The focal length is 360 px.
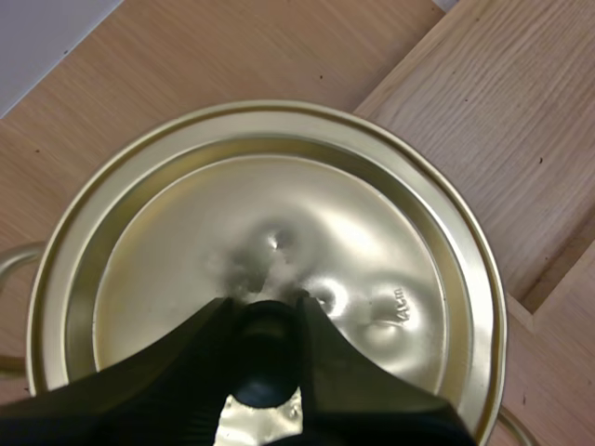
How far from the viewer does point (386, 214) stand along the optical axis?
0.138 m

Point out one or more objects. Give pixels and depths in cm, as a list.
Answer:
- lid (280,242): 13.8 cm

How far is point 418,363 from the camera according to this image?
0.467ft

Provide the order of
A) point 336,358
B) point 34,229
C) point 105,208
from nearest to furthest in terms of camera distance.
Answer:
point 336,358
point 105,208
point 34,229

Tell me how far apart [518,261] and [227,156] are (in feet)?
0.612

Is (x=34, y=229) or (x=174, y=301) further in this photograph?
(x=34, y=229)

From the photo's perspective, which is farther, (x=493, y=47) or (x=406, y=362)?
(x=493, y=47)

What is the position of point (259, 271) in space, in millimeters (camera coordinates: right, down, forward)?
(-17, 20, 139)

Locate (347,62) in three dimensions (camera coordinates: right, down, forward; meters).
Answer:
(0.027, -0.098, 0.224)

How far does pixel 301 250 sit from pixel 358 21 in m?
0.165

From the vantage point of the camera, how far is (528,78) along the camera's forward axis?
0.736ft

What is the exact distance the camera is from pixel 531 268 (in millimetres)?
219

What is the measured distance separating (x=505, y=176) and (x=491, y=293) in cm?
11.6

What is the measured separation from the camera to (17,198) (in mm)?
205

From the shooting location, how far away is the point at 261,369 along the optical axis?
0.111m

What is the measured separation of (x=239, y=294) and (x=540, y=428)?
0.218 metres

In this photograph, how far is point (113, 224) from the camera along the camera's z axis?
0.430ft

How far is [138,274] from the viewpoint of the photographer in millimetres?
136
